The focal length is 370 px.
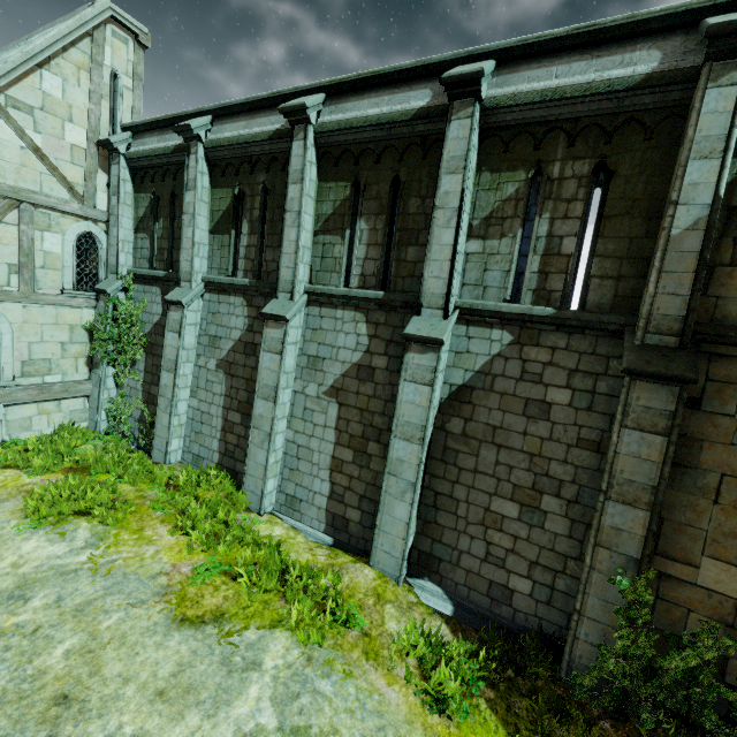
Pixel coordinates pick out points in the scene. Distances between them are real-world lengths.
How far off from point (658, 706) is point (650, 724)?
2.31 ft

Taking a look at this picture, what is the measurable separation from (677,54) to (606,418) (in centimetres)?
556

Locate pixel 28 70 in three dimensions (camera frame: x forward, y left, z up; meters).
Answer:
(9.96, 9.20, 8.05)

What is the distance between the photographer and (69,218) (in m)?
11.3

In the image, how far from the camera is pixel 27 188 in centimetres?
1035

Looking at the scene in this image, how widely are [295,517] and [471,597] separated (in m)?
4.31

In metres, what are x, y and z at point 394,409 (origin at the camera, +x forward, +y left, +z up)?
(7.33, -0.52, -0.81)

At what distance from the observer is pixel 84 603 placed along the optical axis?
5.73m

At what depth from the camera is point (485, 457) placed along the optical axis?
7.00m

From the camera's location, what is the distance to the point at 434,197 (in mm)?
7031

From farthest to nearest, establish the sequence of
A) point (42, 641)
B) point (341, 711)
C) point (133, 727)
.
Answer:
point (42, 641) → point (341, 711) → point (133, 727)

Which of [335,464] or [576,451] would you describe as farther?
[335,464]

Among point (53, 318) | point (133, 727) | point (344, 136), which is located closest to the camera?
point (133, 727)

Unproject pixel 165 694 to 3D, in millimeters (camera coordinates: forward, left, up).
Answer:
(4578, 2525, -4056)

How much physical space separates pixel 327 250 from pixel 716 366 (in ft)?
24.5

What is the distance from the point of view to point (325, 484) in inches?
340

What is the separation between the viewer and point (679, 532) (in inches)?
224

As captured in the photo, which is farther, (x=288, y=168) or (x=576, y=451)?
(x=288, y=168)

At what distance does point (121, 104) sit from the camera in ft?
39.3

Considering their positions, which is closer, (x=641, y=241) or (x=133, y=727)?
(x=133, y=727)

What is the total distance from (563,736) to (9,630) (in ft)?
25.7

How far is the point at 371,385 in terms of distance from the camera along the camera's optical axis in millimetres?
8148

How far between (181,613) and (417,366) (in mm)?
5624
